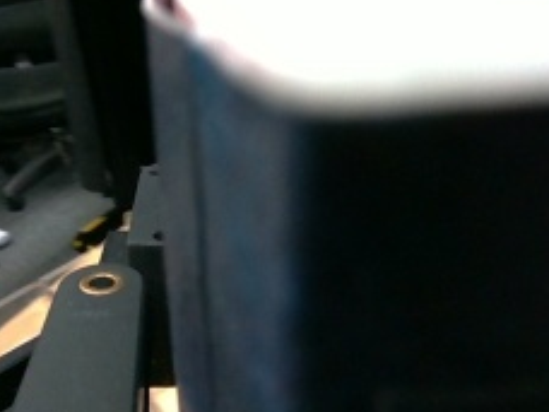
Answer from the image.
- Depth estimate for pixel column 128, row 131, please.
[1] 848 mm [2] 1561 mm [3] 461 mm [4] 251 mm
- 2
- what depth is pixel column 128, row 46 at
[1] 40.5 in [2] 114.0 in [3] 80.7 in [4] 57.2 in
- 4
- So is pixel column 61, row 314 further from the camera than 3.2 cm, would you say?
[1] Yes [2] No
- 1
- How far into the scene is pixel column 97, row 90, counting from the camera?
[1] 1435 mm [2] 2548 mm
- 1
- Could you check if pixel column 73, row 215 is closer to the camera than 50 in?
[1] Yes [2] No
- 2
